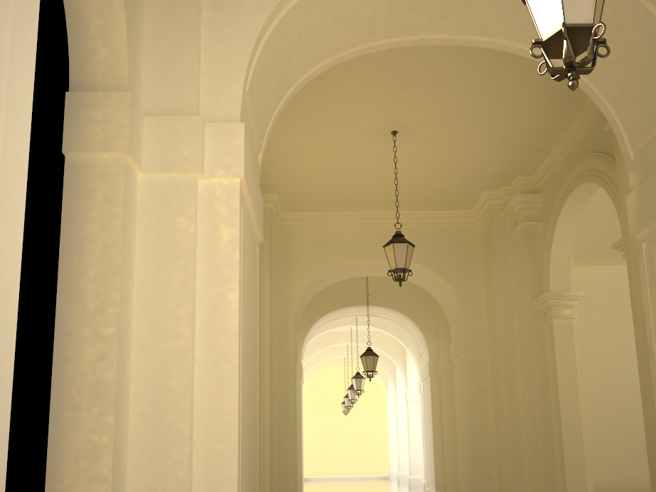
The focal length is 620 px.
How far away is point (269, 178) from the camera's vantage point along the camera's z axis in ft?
38.9

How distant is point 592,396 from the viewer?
16874 millimetres

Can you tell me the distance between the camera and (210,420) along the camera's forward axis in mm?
4081

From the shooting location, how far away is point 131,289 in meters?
4.20

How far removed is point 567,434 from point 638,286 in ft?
14.4

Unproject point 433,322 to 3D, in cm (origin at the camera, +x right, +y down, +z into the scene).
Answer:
(300, 216, 1750)

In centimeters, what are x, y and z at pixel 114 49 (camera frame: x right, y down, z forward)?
(-144, -131, 444)

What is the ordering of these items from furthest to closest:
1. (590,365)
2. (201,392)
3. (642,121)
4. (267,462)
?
(590,365) → (267,462) → (642,121) → (201,392)

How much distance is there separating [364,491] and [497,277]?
46.0 feet

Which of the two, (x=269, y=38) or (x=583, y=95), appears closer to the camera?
(x=269, y=38)

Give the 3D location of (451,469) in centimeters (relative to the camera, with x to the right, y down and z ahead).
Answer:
(334, 599, 1610)

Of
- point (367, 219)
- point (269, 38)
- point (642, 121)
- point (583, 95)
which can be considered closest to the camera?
point (269, 38)

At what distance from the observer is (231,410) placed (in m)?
4.10

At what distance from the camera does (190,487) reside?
12.7 feet

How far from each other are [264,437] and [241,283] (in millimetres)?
7432

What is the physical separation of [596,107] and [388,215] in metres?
5.00

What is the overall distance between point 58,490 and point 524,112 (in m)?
8.49

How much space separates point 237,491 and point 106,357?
3.98 ft

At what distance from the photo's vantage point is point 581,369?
10893 millimetres

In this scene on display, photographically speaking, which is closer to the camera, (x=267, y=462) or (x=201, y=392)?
(x=201, y=392)

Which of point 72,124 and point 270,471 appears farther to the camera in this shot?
point 270,471

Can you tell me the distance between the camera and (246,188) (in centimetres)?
479

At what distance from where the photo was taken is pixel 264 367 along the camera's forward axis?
38.1ft
